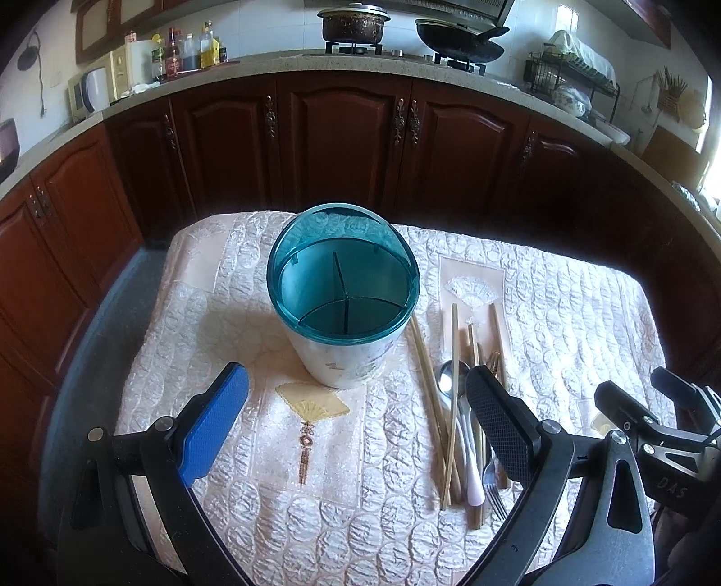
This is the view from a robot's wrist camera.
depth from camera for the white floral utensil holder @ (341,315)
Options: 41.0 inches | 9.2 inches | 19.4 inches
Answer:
9.2 inches
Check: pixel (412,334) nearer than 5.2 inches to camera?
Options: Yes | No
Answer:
No
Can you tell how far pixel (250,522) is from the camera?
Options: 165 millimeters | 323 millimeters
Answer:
165 millimeters
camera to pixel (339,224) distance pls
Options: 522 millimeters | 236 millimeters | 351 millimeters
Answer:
236 millimeters
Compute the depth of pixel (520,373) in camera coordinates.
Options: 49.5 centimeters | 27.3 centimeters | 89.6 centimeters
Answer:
27.3 centimeters
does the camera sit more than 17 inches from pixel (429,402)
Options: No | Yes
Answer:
No
